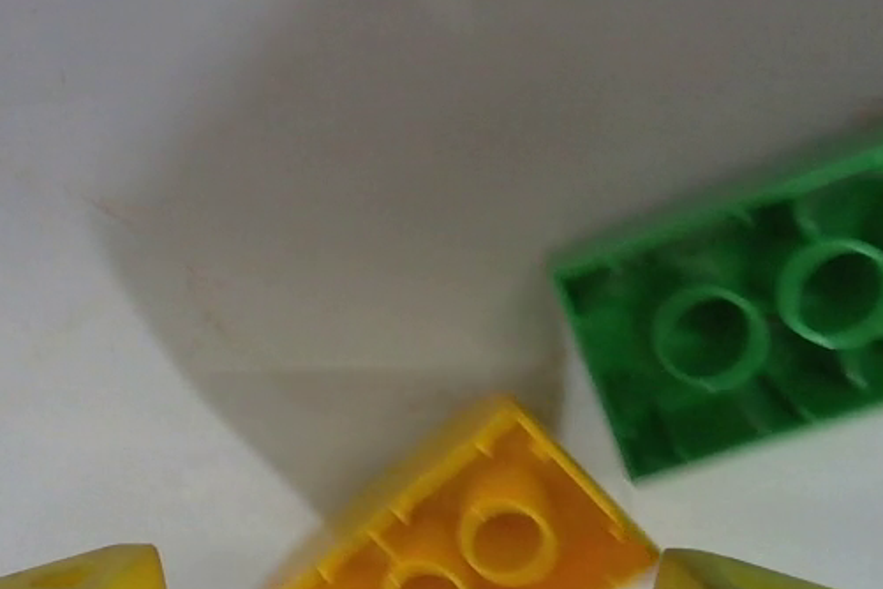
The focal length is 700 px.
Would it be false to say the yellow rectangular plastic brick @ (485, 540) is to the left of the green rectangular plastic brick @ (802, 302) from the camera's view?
no
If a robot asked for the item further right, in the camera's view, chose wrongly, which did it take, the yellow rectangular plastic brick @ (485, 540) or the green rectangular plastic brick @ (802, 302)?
the yellow rectangular plastic brick
